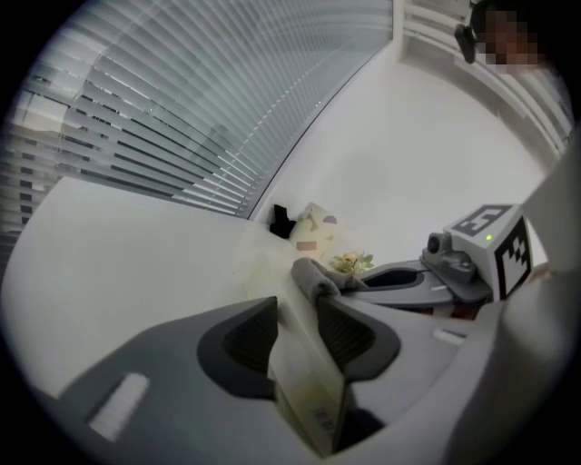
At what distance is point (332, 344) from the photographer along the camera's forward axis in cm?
8.6

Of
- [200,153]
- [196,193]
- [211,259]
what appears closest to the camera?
[211,259]

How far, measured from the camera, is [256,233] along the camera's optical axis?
1.317 feet

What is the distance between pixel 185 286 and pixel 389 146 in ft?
3.077

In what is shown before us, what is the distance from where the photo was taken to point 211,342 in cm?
4.5

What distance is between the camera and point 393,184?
0.566 m

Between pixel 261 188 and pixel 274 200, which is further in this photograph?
pixel 274 200

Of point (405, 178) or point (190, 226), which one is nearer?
point (190, 226)

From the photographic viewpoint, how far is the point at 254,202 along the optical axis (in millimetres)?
489

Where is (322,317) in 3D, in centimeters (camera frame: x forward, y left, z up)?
(10.0, -2.6, -7.0)

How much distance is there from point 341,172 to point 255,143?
1.602 ft

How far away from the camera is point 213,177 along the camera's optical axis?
336mm

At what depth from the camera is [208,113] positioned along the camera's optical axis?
0.729 ft

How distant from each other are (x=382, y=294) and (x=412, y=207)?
687mm

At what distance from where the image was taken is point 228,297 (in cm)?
13.7

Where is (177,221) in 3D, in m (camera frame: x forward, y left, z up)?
(0.199, 0.198, 0.018)

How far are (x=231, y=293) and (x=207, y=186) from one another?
0.317 metres
